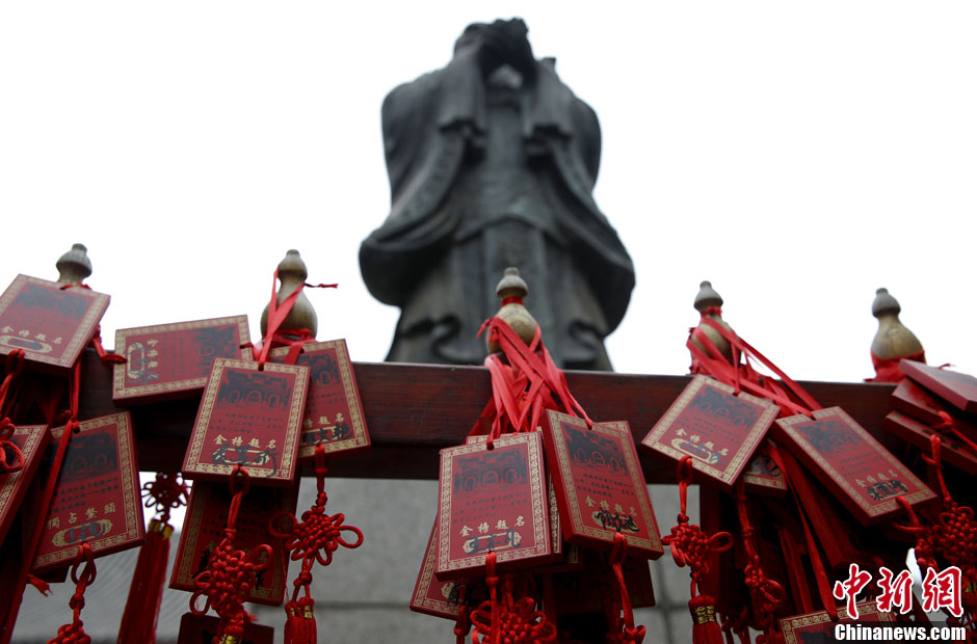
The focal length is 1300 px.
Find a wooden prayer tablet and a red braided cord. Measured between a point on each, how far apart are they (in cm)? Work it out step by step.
Wooden prayer tablet: at (851, 463), depth ≈ 96.3 cm
Red braided cord: at (314, 532), depth ≈ 90.5 cm
Difference in the image plane ≈ 39.4 cm
Depth difference = 96.3 - 90.5 = 5.8 cm
Distance = √(difference in the image plane² + depth difference²) = √(39.4² + 5.8²) = 39.8 cm
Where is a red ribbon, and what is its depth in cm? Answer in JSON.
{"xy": [282, 312], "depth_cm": 102.7}
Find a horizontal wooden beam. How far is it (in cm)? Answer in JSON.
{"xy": [448, 411], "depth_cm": 99.4}
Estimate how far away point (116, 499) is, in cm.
89.4
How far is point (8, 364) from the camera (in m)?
0.92
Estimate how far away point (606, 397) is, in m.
1.02
